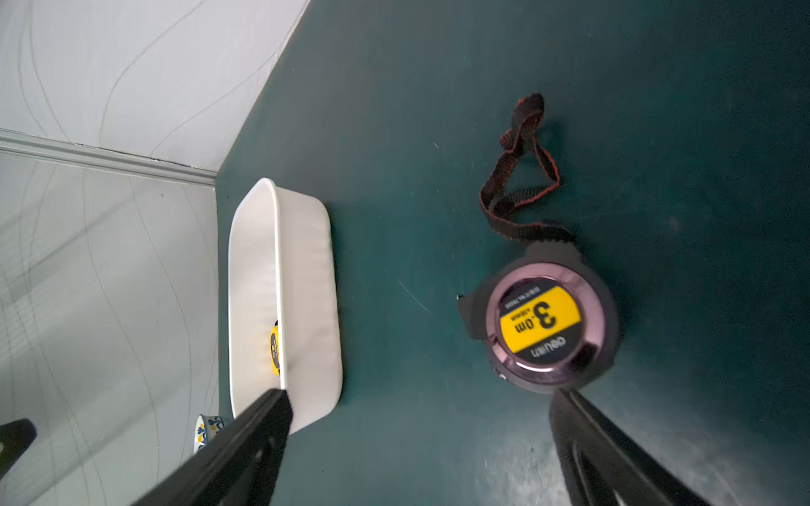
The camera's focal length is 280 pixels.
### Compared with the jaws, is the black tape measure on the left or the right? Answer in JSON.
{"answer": "right"}

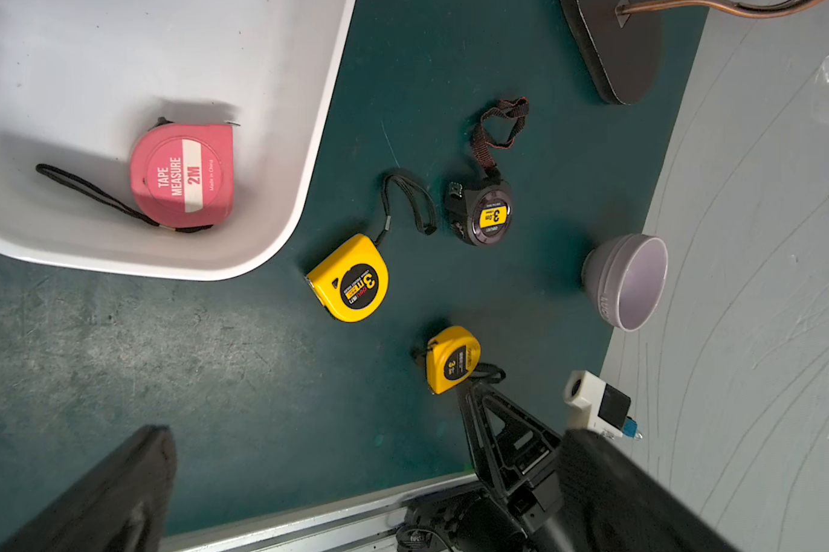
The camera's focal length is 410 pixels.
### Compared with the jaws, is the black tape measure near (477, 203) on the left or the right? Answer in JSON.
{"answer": "right"}

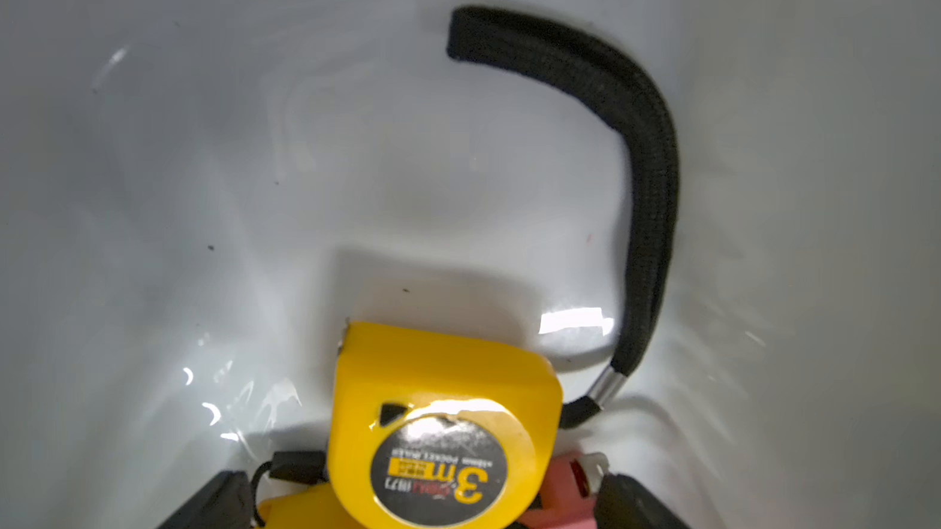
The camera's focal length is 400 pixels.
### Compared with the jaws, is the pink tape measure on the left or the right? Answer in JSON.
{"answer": "right"}

